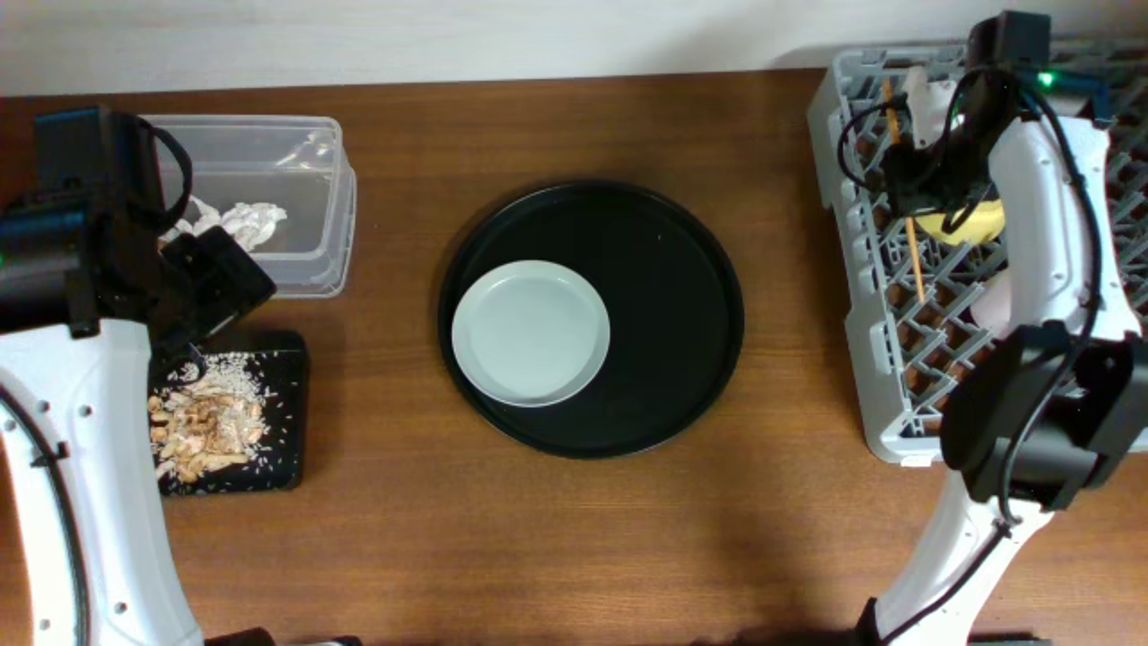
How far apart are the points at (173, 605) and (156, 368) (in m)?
0.206
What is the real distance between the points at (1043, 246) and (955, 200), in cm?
24.8
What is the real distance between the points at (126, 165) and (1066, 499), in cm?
62.3
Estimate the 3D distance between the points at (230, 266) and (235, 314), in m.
0.042
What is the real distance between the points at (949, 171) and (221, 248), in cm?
61.0
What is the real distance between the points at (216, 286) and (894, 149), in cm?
60.4
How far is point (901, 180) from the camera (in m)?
0.770
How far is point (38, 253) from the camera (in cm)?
38.1
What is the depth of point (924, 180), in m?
0.759
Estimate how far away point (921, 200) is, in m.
0.768
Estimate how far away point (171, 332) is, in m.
0.518
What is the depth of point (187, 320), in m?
0.528
